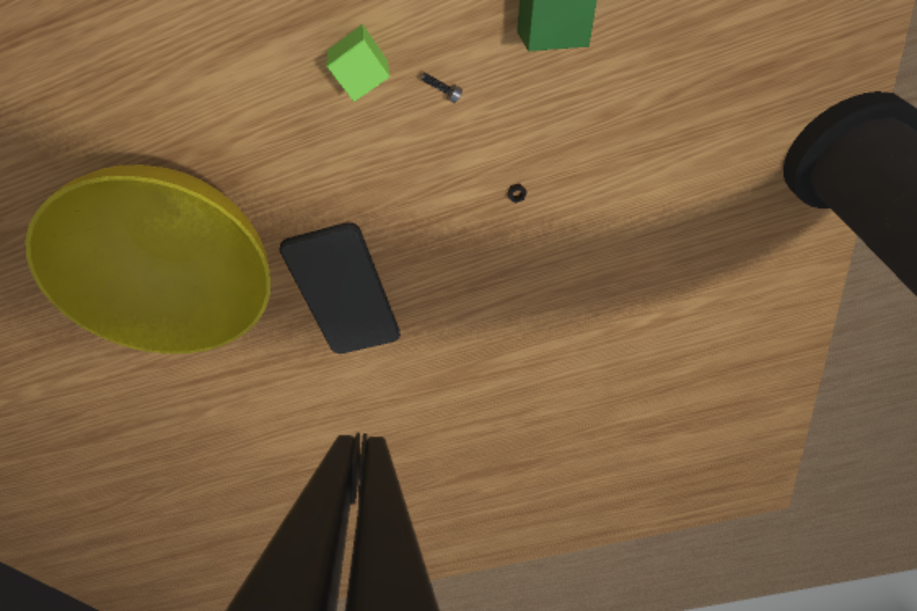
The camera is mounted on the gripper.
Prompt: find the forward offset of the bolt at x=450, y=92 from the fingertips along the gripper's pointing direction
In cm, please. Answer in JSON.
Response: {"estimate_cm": 28.6}

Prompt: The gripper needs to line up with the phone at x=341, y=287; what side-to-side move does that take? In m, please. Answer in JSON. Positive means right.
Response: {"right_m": -0.046}

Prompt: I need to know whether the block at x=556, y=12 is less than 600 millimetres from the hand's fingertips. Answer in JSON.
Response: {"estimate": true}

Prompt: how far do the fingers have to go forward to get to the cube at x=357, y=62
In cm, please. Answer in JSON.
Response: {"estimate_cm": 25.2}

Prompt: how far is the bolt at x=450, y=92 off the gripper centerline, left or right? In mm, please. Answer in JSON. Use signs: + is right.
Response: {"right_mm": 40}

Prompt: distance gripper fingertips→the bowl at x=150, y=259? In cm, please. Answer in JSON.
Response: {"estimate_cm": 38.0}

